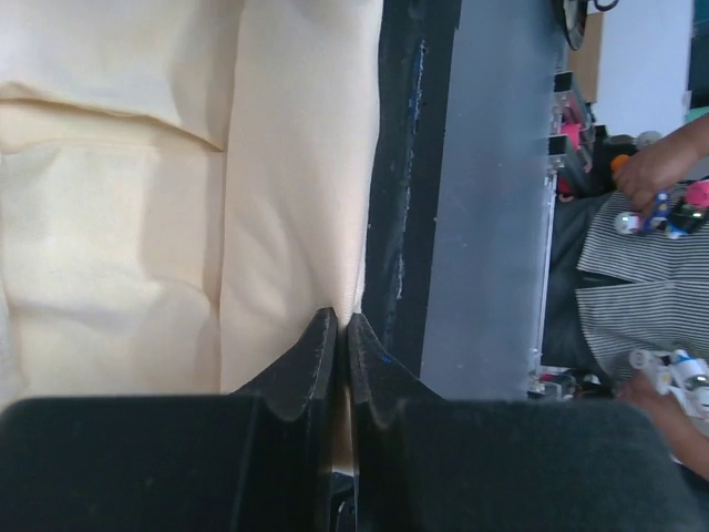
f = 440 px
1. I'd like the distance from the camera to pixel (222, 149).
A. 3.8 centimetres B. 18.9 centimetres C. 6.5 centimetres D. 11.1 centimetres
B
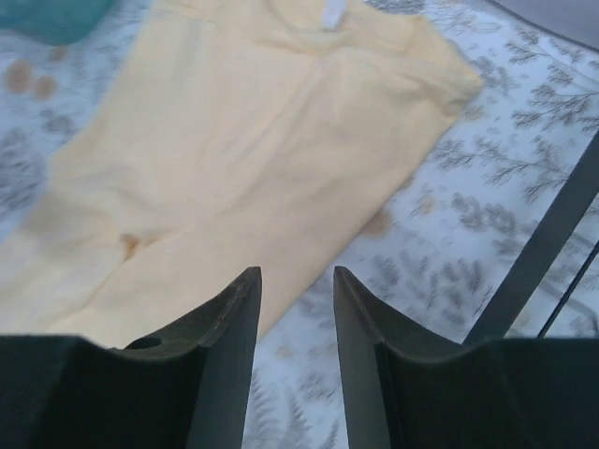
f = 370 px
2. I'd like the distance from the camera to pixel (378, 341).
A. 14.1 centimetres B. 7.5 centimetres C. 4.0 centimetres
B
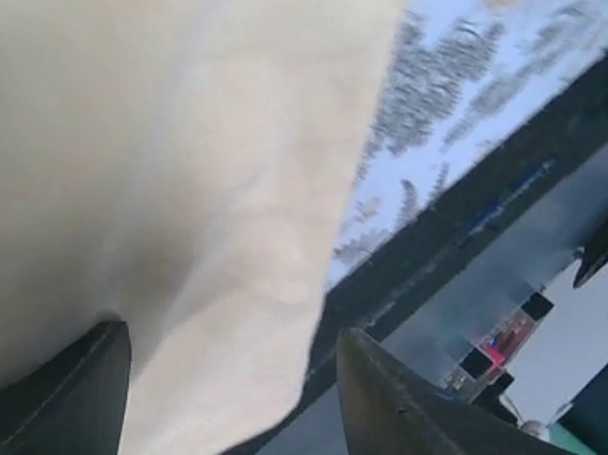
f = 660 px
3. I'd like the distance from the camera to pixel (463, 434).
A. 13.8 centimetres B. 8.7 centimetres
B
